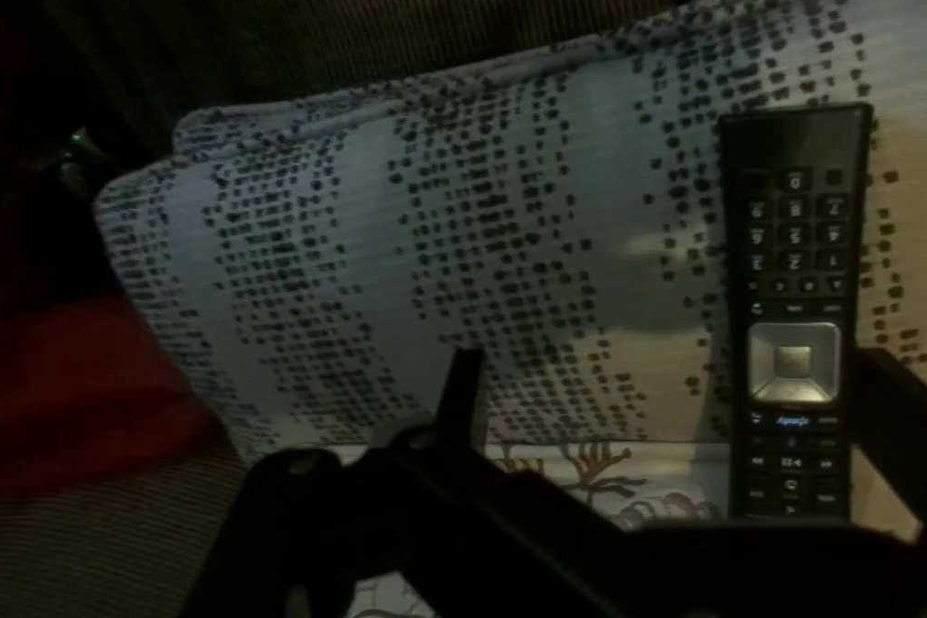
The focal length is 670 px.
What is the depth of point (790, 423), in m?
0.264
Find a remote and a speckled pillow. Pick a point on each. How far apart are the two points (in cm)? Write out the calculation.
Remote: pixel (796, 253), depth ≈ 24.8 cm
Speckled pillow: pixel (503, 214), depth ≈ 29.1 cm
Offset across the image ≈ 11.2 cm
Depth offset = 29.1 − 24.8 = 4.3 cm
Total distance = √(offset across the image² + depth offset²) = √(11.2² + 4.3²) = 12.0 cm
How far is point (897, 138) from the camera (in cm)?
24.1
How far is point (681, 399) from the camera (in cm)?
30.8
